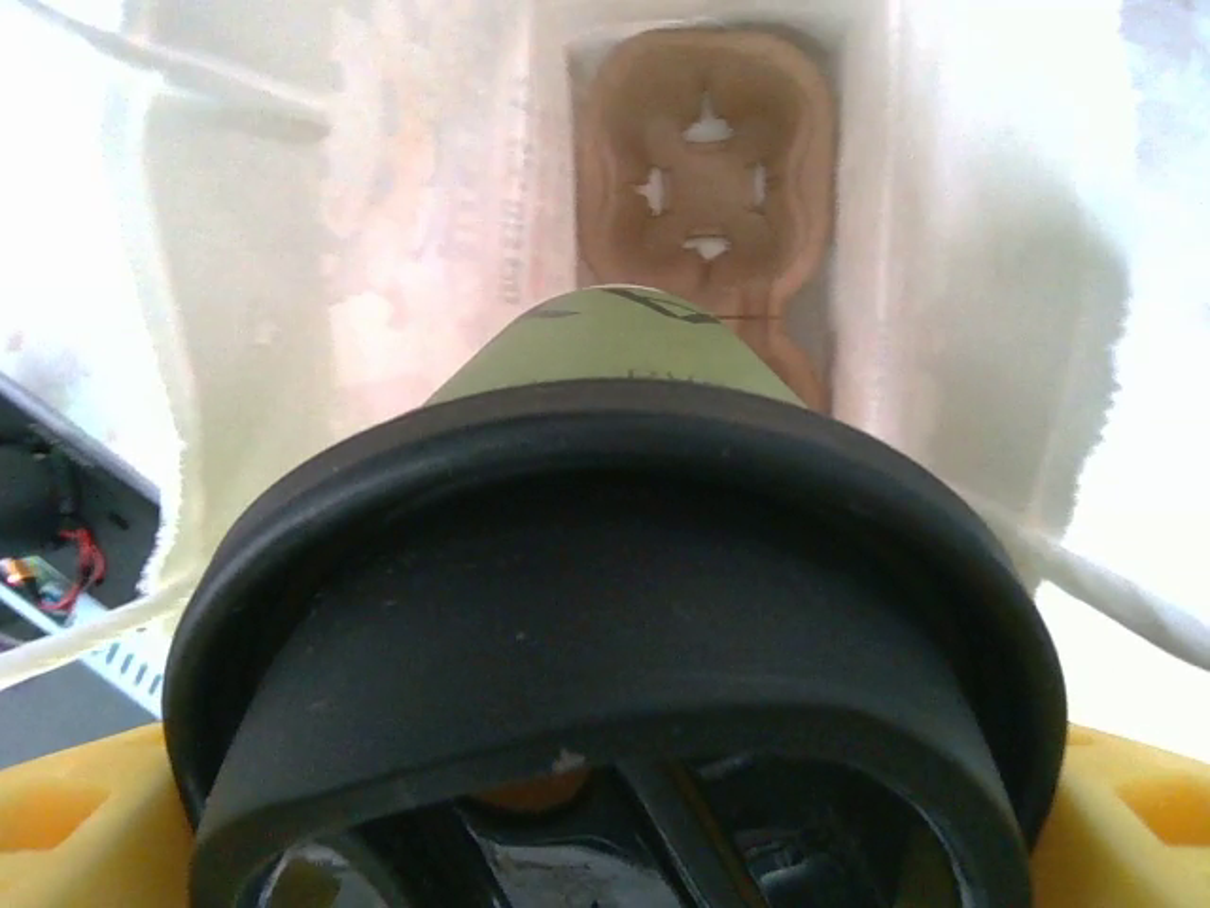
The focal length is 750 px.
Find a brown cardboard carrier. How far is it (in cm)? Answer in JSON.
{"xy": [702, 188], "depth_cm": 31.6}
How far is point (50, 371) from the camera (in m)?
0.422
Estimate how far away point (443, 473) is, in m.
0.062
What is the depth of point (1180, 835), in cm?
6.5
